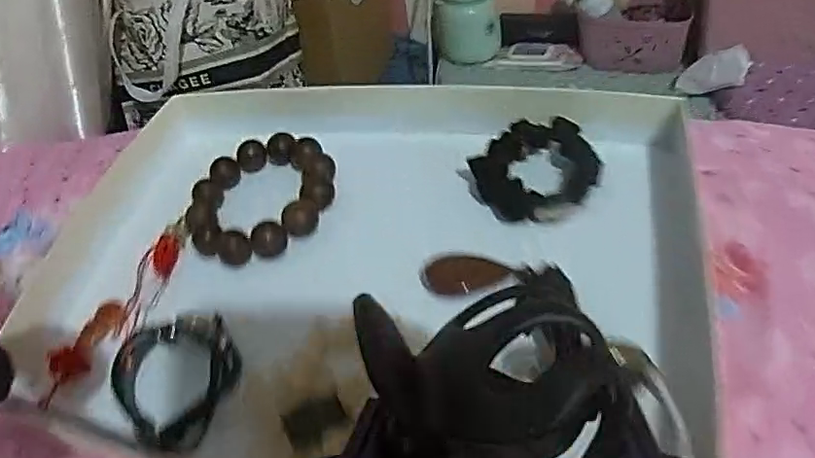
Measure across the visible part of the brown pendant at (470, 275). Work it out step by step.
Actual size ≈ 4.3 cm
Edge pixels: (420, 275), (513, 275)
Apparent size = 513 − 420 = 93 px
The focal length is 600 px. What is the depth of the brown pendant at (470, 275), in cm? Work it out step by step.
Depth = focal length × actual size / apparent size = 600 × 4.3 / 93 = 27.7 cm
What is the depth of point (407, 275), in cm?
28.1
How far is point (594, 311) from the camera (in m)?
0.260
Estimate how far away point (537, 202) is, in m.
0.293
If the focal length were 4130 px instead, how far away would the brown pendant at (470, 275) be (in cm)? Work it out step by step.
Depth = focal length × actual size / apparent size = 4130 × 4.3 / 93 = 191.0 cm
